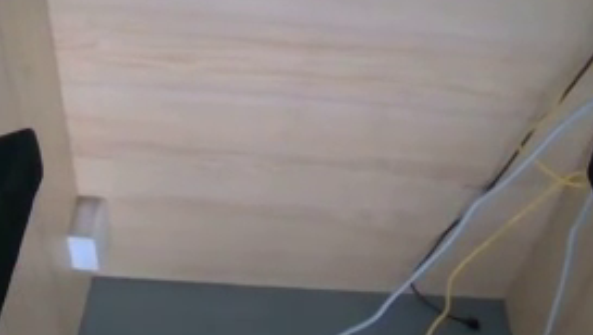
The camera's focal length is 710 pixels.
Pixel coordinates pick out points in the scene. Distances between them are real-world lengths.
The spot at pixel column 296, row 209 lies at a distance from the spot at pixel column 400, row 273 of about 26.0 cm.
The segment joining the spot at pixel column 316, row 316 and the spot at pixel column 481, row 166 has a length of 41.2 cm.
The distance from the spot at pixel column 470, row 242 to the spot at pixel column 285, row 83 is 47.1 cm.
